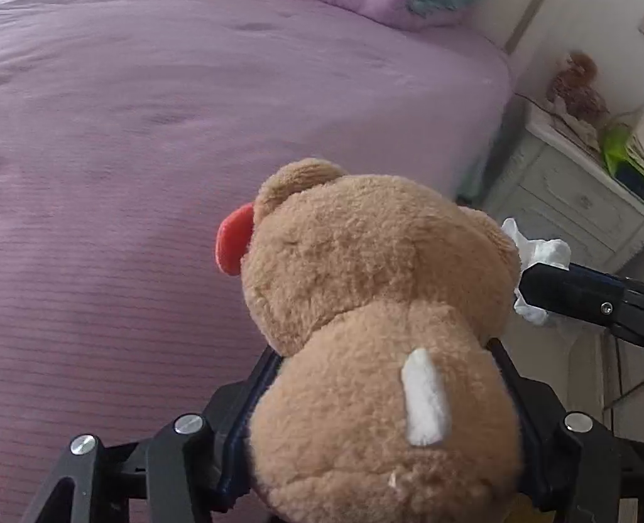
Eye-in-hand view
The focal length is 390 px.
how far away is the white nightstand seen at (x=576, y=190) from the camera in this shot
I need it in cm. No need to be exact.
80 cm.
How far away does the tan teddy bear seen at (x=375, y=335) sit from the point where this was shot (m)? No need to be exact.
0.08 m.
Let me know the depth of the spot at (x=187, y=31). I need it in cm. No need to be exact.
38 cm.
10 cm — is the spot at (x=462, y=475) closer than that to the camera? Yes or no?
Yes.
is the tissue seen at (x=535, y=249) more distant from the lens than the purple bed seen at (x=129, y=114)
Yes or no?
No.
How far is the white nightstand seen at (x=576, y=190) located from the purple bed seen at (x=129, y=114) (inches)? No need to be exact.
38 in.
